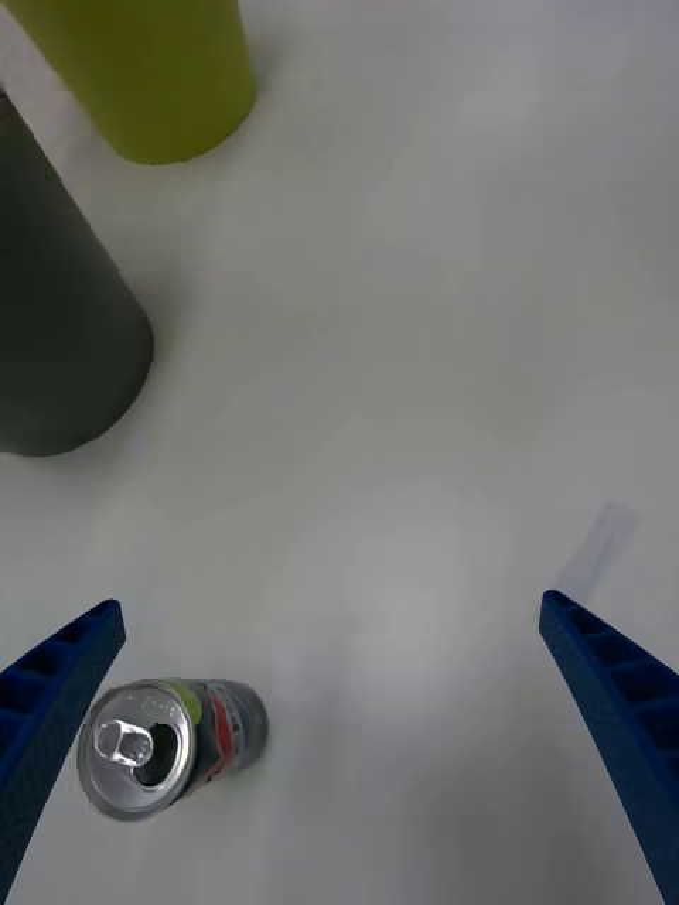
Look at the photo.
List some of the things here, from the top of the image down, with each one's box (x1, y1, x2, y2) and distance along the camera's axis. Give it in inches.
olive green cup: [6, 0, 256, 164]; 17.3 in
dark gray cup: [0, 90, 153, 455]; 13.6 in
silver soda can: [76, 679, 269, 822]; 8.9 in

